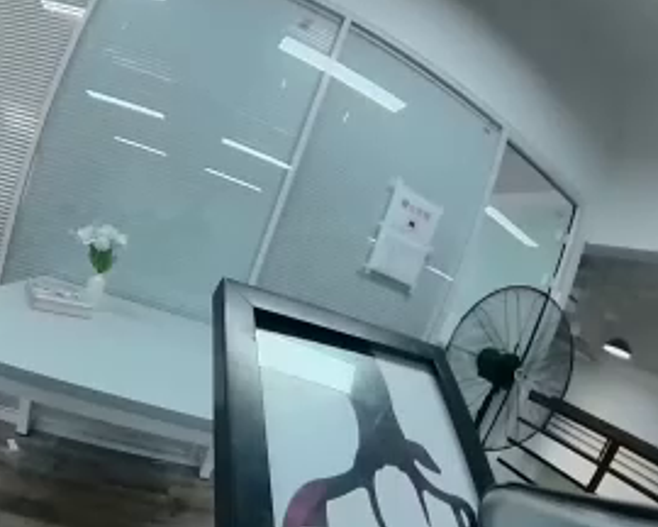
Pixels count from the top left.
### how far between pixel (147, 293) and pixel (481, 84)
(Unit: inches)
~87.3 inches

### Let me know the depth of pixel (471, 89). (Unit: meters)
~2.182 meters

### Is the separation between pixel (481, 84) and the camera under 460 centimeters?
yes

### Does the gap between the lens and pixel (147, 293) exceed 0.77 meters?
yes

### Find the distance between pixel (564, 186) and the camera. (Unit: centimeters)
~259.6 centimeters

